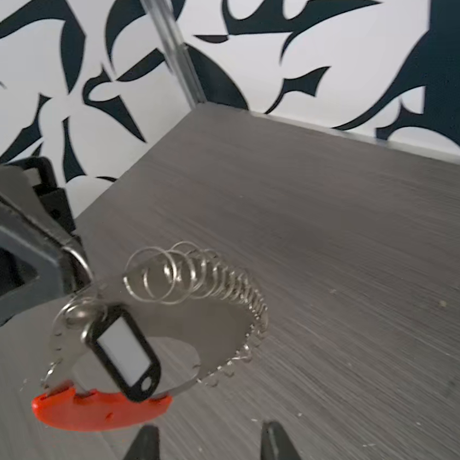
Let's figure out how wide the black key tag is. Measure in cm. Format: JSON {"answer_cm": 2.0}
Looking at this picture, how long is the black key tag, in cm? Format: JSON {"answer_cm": 3.7}
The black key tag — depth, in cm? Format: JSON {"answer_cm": 15.1}
